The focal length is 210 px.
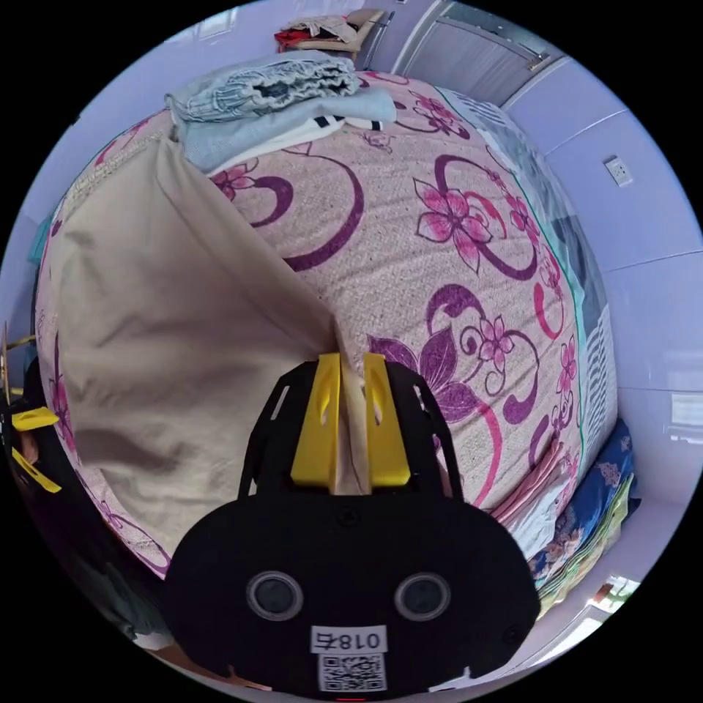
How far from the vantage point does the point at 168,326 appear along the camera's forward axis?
0.141 m

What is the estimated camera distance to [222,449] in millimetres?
152

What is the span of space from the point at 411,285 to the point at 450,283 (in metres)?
0.048

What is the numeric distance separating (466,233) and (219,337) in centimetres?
28.4

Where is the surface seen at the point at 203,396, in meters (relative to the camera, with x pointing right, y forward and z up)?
(-0.130, 0.149, -0.032)

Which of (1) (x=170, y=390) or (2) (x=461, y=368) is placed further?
(2) (x=461, y=368)

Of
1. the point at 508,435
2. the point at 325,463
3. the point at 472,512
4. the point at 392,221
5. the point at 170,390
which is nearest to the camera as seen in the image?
the point at 472,512

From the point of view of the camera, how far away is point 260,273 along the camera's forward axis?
0.522 feet

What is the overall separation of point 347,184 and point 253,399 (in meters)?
0.228

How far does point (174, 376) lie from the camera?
14.2cm

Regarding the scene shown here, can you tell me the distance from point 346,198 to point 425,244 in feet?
0.305

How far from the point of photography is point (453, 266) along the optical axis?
0.193 m

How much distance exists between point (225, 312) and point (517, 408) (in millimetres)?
344

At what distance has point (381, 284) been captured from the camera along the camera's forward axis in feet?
0.587

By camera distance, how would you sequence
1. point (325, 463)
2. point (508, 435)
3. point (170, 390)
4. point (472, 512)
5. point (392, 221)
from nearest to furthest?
point (472, 512), point (325, 463), point (170, 390), point (392, 221), point (508, 435)

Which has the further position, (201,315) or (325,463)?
(201,315)

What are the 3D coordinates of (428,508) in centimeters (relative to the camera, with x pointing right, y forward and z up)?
(2.0, 4.5, -4.0)

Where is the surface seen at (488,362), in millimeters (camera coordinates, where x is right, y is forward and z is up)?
(150, 201, -4)

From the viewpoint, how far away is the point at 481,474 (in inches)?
8.15

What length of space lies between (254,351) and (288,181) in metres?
0.176

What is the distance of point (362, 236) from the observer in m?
0.175

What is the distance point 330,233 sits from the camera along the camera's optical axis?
170mm

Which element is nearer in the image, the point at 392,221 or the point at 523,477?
the point at 392,221
